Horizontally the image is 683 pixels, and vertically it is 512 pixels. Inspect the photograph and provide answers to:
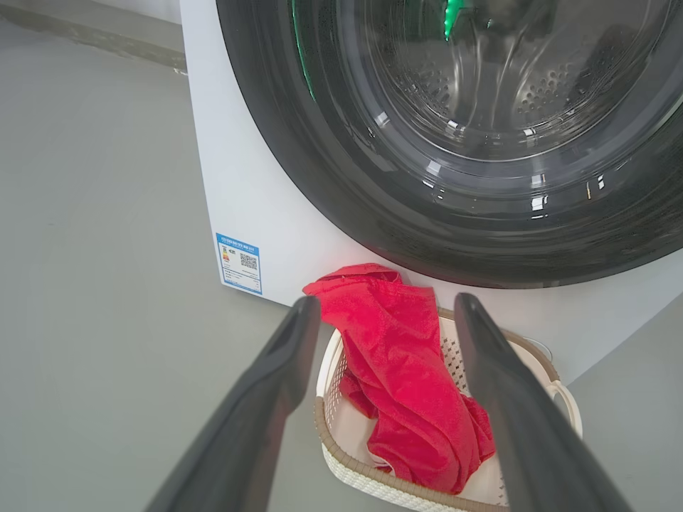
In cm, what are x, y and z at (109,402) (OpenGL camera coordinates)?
(-29.3, -18.6, -47.2)

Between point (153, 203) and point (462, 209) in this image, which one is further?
point (153, 203)

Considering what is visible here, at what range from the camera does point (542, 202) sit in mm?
316

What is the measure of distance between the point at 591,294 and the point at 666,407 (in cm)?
41.8

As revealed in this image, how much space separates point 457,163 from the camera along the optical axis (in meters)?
0.350

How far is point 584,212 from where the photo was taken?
0.951ft

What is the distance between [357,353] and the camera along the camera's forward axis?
40.6cm

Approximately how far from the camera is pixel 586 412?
524 millimetres

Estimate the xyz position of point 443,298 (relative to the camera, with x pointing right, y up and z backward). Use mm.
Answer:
(135, -56, -447)

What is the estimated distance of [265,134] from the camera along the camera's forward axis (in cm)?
34.4

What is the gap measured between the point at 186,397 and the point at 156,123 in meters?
0.761

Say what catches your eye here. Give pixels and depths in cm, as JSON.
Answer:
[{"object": "basket", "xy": [358, 476], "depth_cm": 32.1}, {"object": "red clothes", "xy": [407, 377], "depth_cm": 40.4}, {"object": "washing machine", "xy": [243, 192], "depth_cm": 44.9}, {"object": "blue label", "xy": [240, 262], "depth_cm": 54.9}]

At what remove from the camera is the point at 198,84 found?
370mm

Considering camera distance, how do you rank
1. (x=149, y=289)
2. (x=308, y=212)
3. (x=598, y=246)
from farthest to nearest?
(x=149, y=289), (x=308, y=212), (x=598, y=246)

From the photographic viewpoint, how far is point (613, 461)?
18.45 inches

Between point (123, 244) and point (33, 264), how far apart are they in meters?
0.130

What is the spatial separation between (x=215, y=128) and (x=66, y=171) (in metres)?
0.586

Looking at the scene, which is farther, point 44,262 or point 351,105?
point 44,262
